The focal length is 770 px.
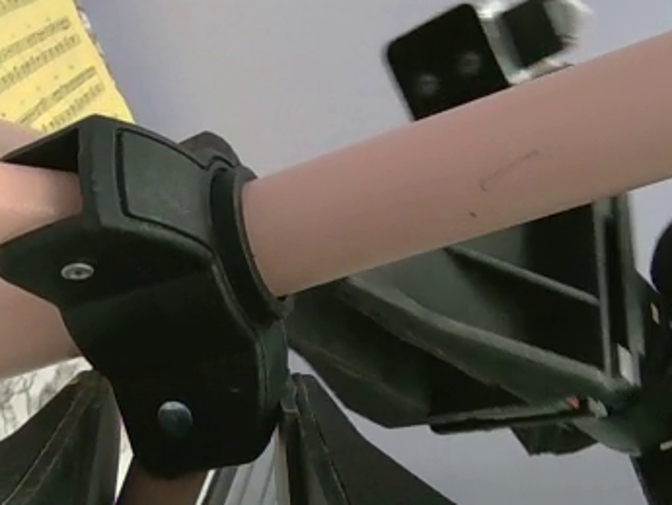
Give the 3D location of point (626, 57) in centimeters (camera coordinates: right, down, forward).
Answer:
(3.7, -2.5, 10.7)

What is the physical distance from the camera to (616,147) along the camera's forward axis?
0.105 m

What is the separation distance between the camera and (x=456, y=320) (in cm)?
17.2

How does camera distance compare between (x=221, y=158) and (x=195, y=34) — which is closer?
(x=221, y=158)

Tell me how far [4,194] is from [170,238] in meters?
0.022

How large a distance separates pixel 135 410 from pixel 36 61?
1.535ft

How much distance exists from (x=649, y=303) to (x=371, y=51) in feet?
1.457

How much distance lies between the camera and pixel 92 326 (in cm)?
10.8

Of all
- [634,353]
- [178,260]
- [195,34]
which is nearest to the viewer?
[178,260]

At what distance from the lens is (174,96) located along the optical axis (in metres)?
0.676

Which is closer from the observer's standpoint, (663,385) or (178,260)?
(178,260)

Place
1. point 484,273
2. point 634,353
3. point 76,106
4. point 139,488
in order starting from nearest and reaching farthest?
1. point 139,488
2. point 484,273
3. point 634,353
4. point 76,106

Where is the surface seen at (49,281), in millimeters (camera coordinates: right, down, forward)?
(-39, 4, 99)

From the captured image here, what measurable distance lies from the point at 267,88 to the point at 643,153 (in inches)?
23.05

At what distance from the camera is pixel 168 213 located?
3.97 inches

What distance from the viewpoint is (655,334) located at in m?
0.256

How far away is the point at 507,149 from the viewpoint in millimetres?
107

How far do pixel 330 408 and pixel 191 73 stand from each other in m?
0.592

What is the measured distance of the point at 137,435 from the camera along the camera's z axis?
12.1cm

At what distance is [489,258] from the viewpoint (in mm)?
187

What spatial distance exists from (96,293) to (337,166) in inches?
1.55

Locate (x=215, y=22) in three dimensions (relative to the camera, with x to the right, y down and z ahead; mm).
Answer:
(-104, -196, 654)

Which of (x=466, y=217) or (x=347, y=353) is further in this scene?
(x=347, y=353)
